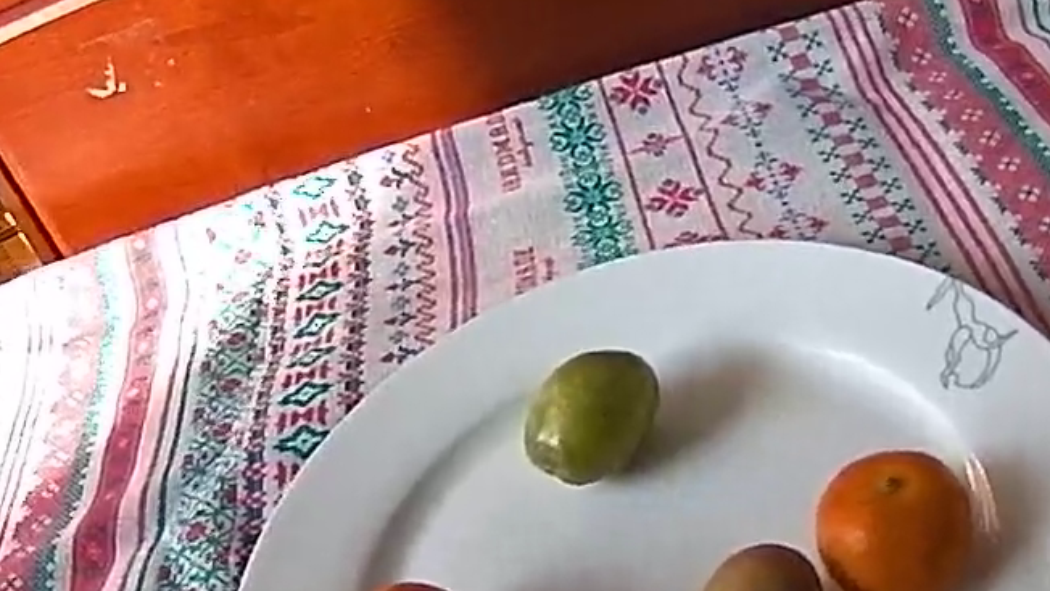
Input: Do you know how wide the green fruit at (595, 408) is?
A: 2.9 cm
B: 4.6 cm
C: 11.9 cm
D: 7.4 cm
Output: A
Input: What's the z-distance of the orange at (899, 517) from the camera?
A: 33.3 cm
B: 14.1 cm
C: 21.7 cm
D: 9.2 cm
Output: C
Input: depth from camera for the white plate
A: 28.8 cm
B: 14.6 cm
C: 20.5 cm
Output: A
